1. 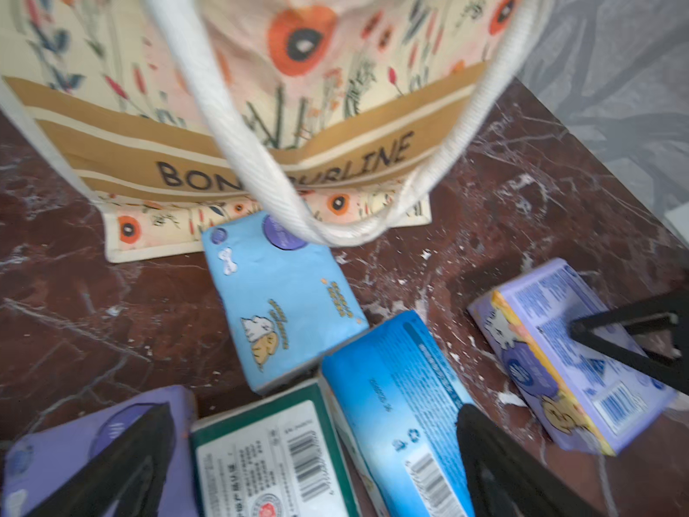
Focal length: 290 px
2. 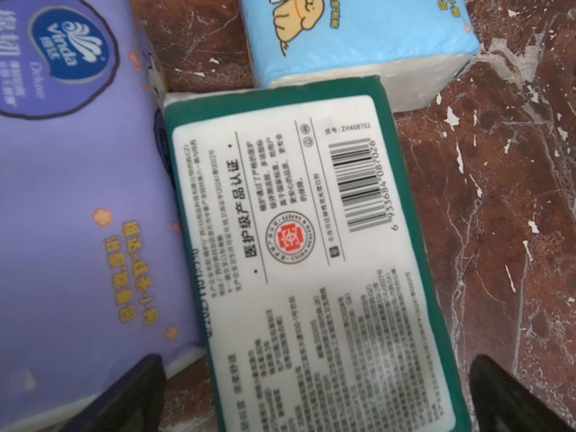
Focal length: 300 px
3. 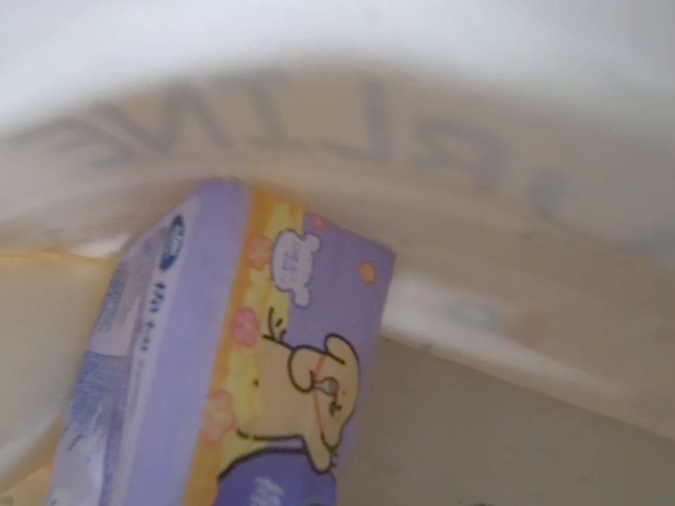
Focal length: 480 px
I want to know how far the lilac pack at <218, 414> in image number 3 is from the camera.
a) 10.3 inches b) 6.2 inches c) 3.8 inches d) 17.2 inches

c

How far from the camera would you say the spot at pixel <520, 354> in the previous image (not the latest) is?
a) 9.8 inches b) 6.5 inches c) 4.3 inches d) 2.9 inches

b

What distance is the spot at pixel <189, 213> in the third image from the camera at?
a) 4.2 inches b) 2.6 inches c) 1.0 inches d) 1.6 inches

a

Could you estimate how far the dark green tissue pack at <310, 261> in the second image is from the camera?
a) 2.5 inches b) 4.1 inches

b

